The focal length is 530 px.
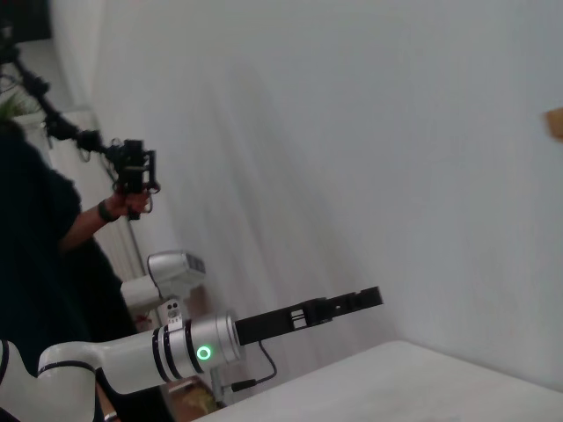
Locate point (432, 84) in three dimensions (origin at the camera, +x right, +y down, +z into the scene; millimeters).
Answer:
(188, -166, 697)

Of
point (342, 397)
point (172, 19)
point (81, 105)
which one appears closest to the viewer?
point (342, 397)

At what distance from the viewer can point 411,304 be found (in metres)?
0.870

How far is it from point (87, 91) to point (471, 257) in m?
2.511

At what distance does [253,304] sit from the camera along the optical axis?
4.978ft

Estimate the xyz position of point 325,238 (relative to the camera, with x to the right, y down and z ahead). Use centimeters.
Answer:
(7.6, 5.2, 105.4)

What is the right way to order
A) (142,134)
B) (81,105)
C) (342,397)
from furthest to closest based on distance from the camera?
(81,105) → (142,134) → (342,397)

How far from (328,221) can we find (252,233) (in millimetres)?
392

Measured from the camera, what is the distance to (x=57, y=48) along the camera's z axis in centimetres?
319.7

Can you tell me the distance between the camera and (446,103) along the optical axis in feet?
2.244

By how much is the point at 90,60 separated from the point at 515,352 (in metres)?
2.337

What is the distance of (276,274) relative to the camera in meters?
1.313

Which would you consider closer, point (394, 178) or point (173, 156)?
point (394, 178)

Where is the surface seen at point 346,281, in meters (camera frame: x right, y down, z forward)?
(0.114, 0.135, 1.031)

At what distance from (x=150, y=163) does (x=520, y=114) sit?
92.4 cm

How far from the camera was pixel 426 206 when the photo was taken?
0.771 meters

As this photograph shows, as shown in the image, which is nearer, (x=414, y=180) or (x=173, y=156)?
(x=414, y=180)

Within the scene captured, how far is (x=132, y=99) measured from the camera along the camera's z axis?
204.6 centimetres

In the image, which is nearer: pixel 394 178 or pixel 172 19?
pixel 394 178

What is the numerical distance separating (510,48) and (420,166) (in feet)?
0.703

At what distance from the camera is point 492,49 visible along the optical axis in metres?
0.603

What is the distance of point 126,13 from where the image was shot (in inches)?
70.81

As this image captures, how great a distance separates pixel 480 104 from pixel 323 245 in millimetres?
498
